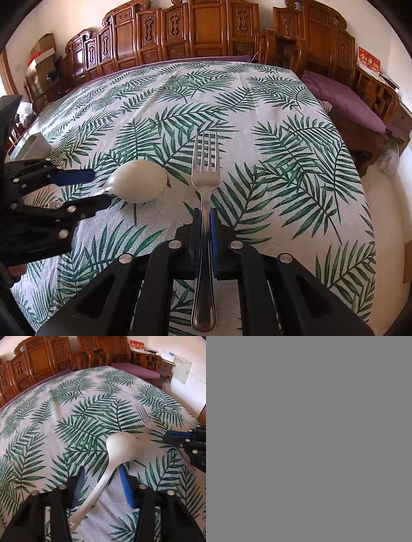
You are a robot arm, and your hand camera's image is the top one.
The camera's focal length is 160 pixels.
[request] What's the camera depth reading for the surface at x=259, y=113? No need to be exact.
[reply] ~9 inches
[request] The steel fork seen at x=206, y=176 or the surface at x=167, y=163, farther from camera?
[reply] The surface at x=167, y=163
[request] Check whether the surface at x=167, y=148 lies at a greater depth than the surface at x=91, y=201.
[reply] Yes
